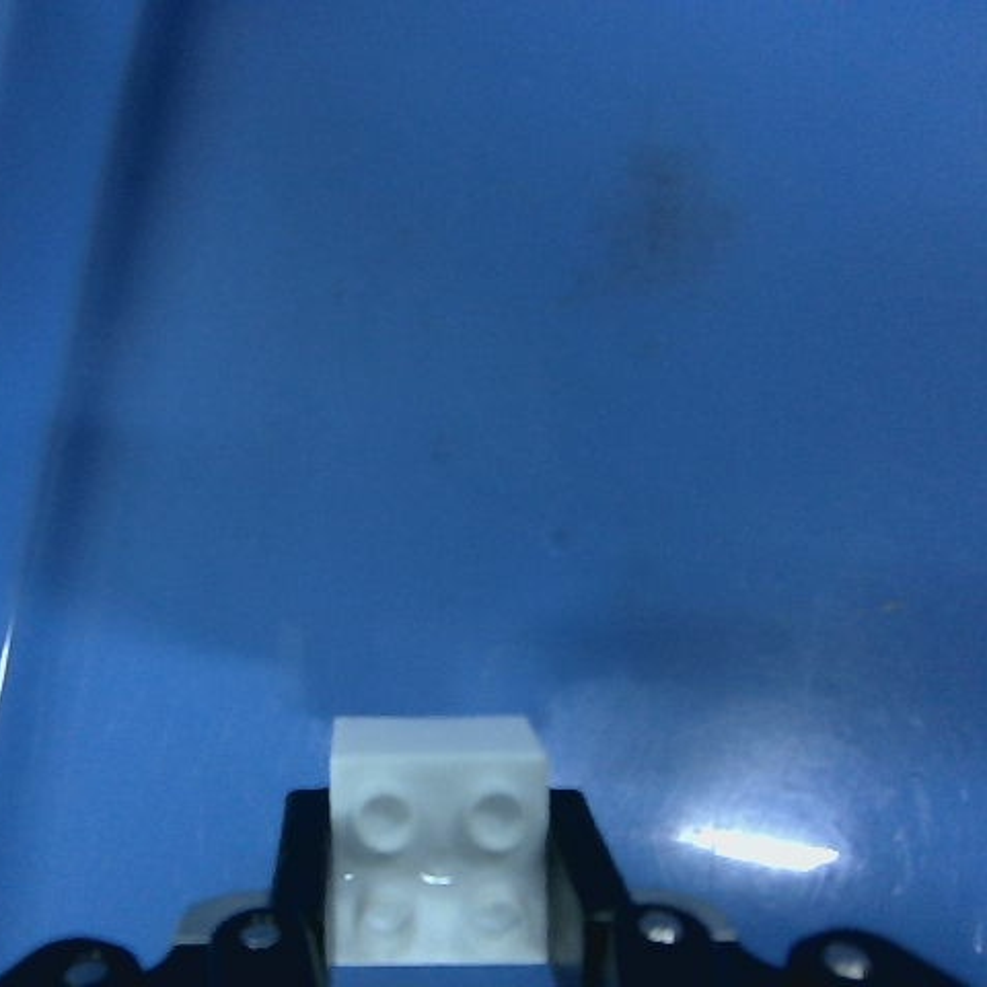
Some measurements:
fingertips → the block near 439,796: 0.02m
